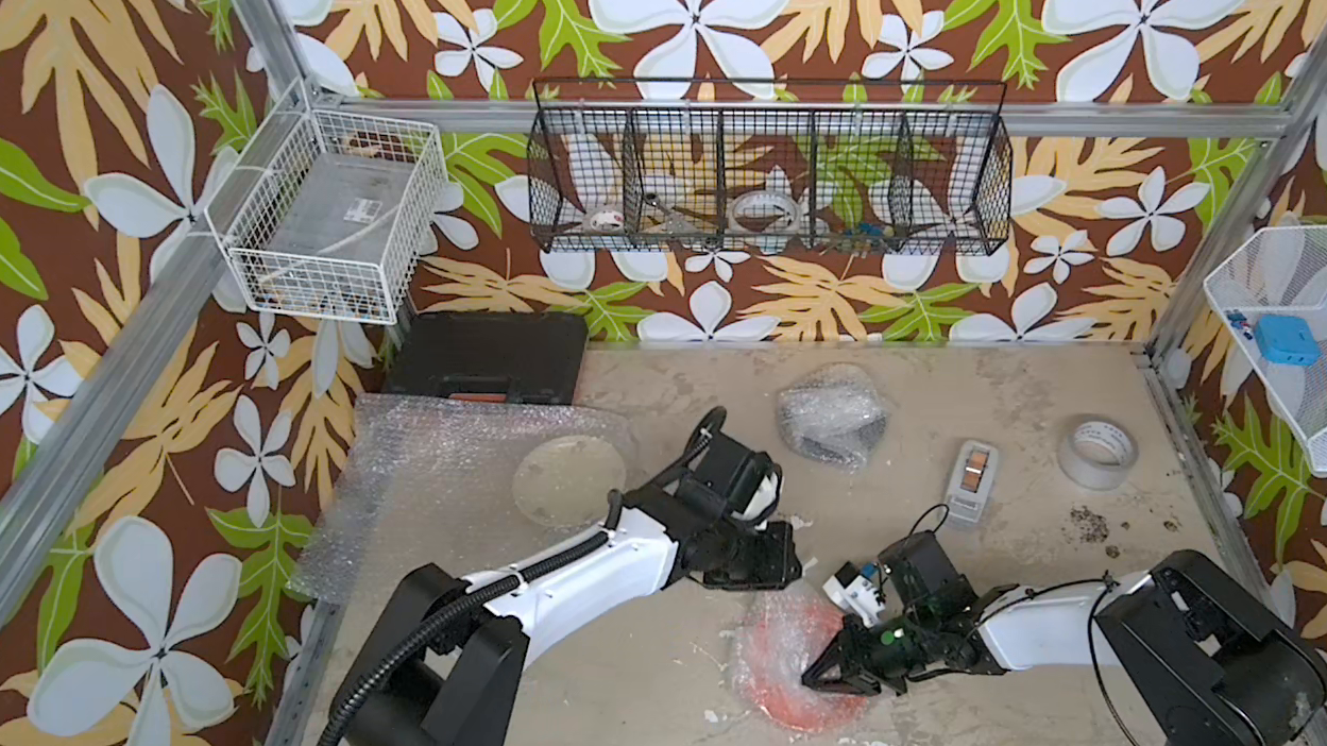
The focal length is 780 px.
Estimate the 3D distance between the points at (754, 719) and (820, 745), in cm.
7.7
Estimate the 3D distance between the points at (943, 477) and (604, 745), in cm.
54.9
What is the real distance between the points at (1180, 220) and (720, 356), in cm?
68.6
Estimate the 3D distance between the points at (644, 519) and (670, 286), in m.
0.613
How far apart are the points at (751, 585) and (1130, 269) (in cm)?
77.7
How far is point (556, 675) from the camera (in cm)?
89.9
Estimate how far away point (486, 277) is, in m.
1.166
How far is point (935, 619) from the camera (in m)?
0.767
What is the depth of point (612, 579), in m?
0.572
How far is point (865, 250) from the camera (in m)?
0.951
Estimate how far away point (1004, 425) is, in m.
1.137
